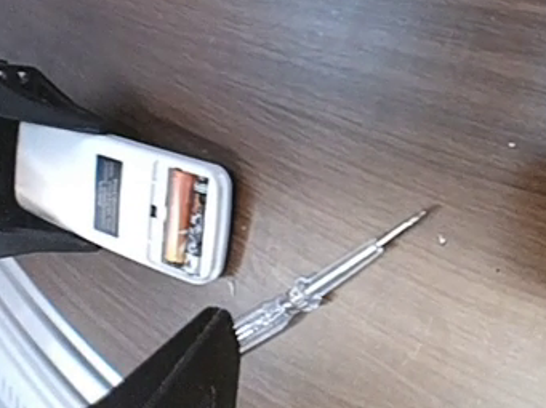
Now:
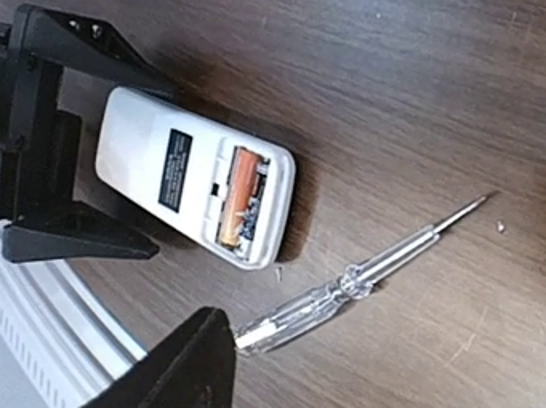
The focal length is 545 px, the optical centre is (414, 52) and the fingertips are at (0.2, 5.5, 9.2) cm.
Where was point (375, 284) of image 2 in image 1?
[323, 296]
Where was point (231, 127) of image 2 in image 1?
[166, 149]
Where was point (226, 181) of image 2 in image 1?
[164, 202]
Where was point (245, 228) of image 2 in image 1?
[191, 245]
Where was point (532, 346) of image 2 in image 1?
[477, 354]
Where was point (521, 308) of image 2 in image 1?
[465, 317]
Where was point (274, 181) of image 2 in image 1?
[215, 199]
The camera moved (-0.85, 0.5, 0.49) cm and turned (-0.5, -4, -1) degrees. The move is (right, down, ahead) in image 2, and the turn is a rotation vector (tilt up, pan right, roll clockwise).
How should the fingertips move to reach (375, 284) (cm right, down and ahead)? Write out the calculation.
Same point in image 1: (323, 296)
Lens distortion: too large to triangulate
Depth by eye ~ 19.7 cm
Right of the camera ~ -1.5 cm
Down from the camera ~ 9.0 cm
From the fingertips = (right, down, depth) - fingertips = (-1.5, 9.0, 19.7) - (0.2, 5.5, 9.2) = (-1.7, 3.5, 10.5) cm
Between the fingers? no
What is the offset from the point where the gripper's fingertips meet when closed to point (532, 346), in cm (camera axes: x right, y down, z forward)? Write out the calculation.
Same point in image 1: (477, 354)
Lens distortion: too large to triangulate
Depth by eye ~ 16.7 cm
Right of the camera ~ 4.1 cm
Down from the camera ~ 10.2 cm
From the fingertips = (right, down, depth) - fingertips = (4.1, 10.2, 16.7) - (0.2, 5.5, 9.2) = (3.9, 4.7, 7.5) cm
Between the fingers? no
